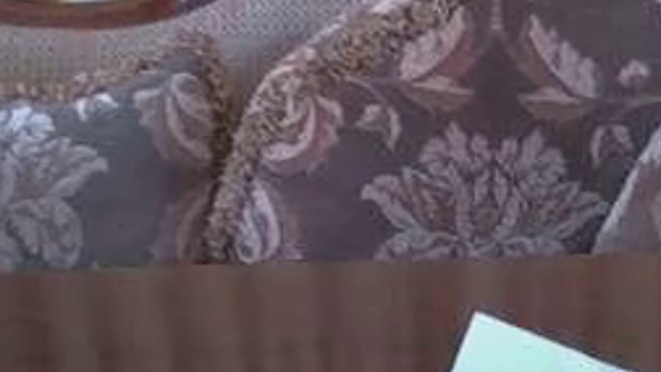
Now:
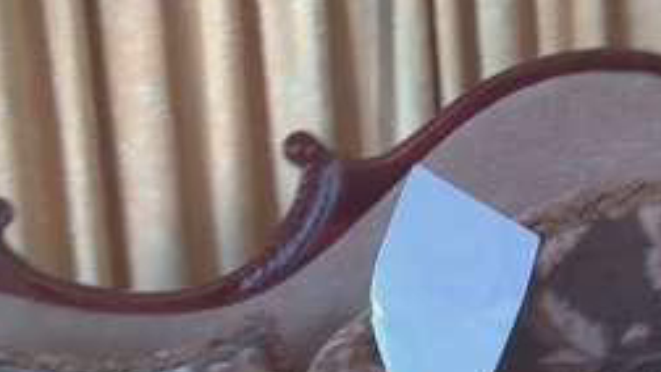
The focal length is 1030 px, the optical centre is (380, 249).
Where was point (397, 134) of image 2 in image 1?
out of view
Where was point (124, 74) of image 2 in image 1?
out of view
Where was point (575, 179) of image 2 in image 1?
out of view
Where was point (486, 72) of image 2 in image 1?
out of view
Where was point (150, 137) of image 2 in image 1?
out of view
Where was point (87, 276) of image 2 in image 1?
out of view
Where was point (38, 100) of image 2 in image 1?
out of view
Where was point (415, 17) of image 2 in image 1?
out of view
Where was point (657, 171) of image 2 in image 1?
out of view
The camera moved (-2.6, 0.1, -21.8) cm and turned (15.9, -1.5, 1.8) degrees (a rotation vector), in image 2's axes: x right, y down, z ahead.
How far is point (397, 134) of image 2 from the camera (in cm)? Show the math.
Same point in image 1: out of view, so can't triangulate
Depth ≈ 229.3 cm
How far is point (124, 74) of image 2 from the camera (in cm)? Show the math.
Same point in image 1: out of view, so can't triangulate
Depth ≈ 227.8 cm
